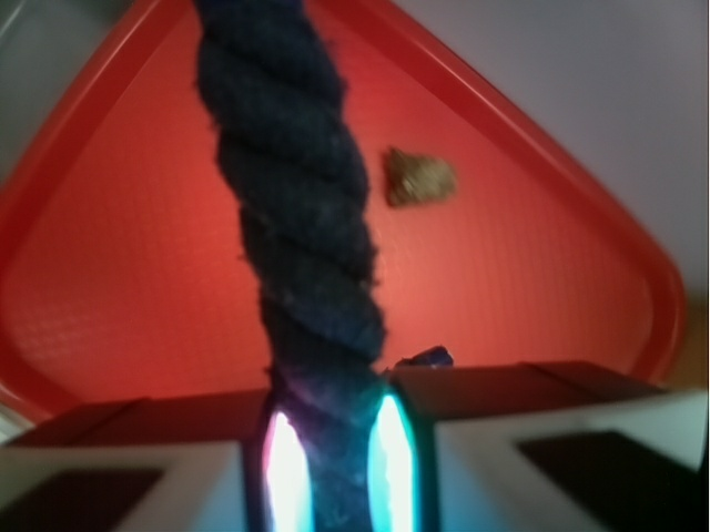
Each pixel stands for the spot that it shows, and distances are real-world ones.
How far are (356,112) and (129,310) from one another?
16.6 centimetres

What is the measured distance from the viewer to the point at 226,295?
0.202 meters

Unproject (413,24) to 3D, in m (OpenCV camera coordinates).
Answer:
(0.042, -0.137, 0.195)

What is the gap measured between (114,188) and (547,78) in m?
0.258

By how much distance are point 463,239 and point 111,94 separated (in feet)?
0.693

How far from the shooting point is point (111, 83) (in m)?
0.181

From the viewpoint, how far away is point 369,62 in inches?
7.91

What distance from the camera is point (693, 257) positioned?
240 millimetres

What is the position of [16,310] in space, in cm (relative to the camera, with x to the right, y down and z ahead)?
(-17.6, 2.2, 18.6)

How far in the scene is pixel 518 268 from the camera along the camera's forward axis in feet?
0.749

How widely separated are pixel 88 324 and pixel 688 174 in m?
0.402

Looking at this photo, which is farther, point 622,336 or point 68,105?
point 622,336

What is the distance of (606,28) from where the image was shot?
21.3 centimetres

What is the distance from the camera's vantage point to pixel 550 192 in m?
0.226

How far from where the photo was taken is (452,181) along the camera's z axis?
21.4 cm

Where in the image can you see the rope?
[295,222]
